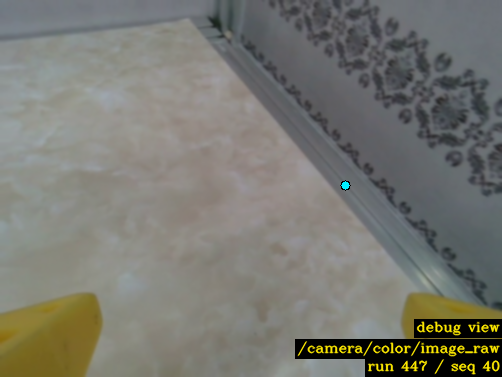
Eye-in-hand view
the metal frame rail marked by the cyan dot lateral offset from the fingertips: 9cm right
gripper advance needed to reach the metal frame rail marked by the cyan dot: 20cm
